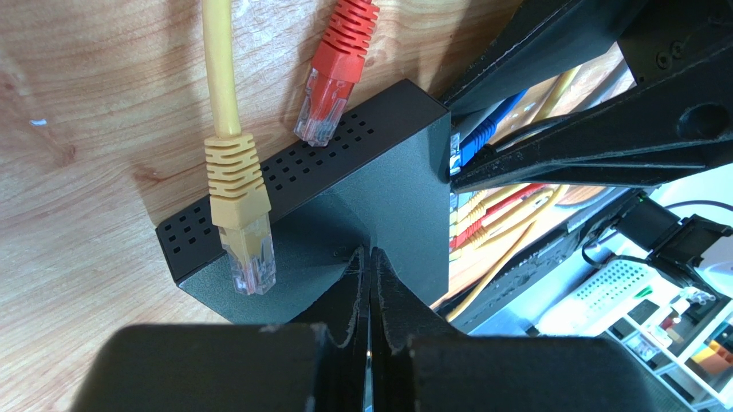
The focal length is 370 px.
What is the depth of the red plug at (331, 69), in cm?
10.6
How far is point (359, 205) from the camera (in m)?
0.129
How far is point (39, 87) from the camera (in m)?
0.078
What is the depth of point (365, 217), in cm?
13.5
